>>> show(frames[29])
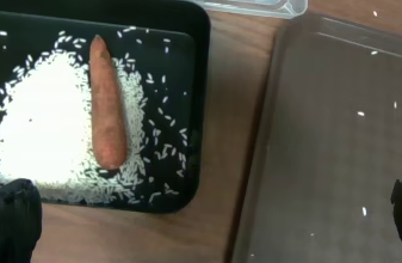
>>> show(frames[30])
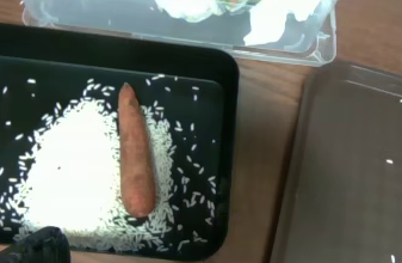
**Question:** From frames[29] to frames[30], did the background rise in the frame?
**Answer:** No.

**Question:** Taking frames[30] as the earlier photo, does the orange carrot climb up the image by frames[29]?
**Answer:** Yes.

